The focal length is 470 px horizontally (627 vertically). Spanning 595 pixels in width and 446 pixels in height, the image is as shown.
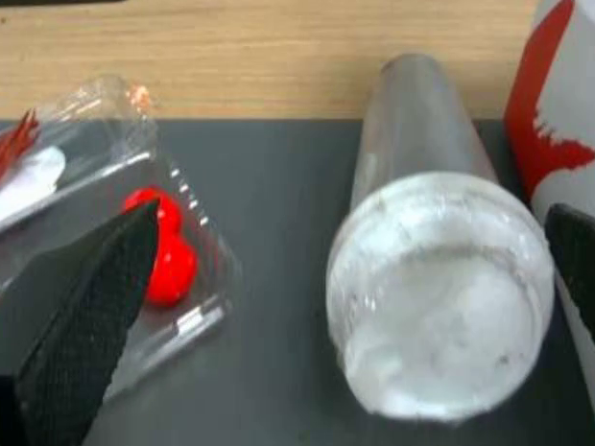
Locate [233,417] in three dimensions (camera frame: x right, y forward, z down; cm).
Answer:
(-2.9, 21.3, 6.6)

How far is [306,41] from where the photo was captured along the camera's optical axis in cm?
39.0

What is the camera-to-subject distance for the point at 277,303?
0.246m

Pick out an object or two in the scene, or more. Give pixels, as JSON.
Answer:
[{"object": "clear white-lidded cup", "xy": [435, 269]}, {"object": "clear tomato tray", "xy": [70, 229]}]

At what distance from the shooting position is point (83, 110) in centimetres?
32.6

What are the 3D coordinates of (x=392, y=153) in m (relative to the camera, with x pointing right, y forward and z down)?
(0.041, 0.198, -0.022)

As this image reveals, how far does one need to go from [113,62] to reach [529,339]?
0.339m

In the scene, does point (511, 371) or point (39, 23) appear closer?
point (511, 371)

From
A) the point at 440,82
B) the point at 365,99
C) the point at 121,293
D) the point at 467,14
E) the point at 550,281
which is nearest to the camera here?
the point at 121,293

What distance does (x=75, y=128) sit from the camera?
31.5 centimetres

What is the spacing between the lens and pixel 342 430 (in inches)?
8.21

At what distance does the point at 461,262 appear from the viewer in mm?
160

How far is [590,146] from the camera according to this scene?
0.187 m

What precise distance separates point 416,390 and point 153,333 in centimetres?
12.7

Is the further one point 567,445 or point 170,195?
point 170,195

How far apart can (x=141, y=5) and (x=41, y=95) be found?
0.404 feet

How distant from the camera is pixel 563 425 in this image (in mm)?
208

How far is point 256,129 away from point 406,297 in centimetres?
18.2
